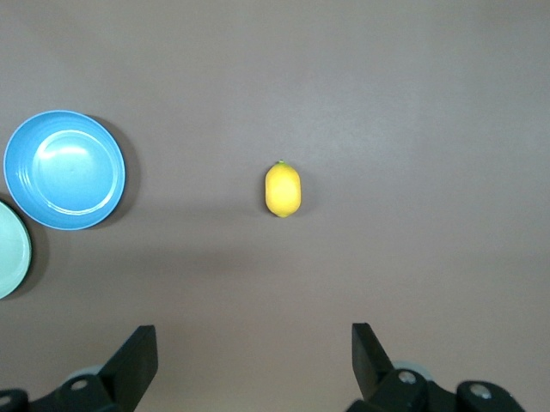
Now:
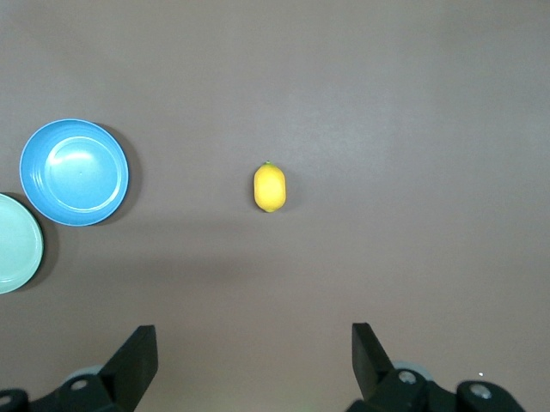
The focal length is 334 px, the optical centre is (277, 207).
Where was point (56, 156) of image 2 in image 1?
[45, 152]
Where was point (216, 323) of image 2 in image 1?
[222, 336]
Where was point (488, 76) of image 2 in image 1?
[531, 67]
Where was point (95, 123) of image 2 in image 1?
[88, 115]
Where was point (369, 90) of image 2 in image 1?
[396, 81]
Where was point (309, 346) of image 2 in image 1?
[323, 362]
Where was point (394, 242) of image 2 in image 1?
[419, 251]
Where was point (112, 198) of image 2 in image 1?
[107, 200]
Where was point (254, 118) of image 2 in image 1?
[266, 112]
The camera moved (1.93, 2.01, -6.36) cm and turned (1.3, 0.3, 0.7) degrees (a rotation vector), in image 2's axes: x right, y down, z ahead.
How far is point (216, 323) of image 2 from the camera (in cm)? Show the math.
Same point in image 1: (222, 336)
Lens distortion: small
Without the rotation = (222, 336) rotated by (-1.3, -0.3, -0.7) degrees = (221, 346)
Disparity in y = 346 − 323 = 23 px
Pixels from centre = 346 − 207 = 139 px
Depth = (focal length × move down − pixels from centre × move ahead) / disparity = (334 × 2.01 − 139 × (-6.36)) / 23 = (671.34 − (-884.04)) / 23 = 1555.38 / 23 = 67.6 cm
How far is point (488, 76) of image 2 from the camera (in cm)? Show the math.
Same point in image 1: (531, 67)
Lens distortion: small
Without the rotation = (531, 67) rotated by (-1.3, -0.3, -0.7) degrees = (524, 73)
Disparity in x = 524 − 488 = 36 px
Pixels from centre = 524 − 277 = 247 px
Depth = (focal length × move right − pixels from centre × move ahead) / disparity = (334 × 1.93 − 247 × (-6.36)) / 36 = (644.62 − (-1570.92)) / 36 = 2215.54 / 36 = 61.5 cm
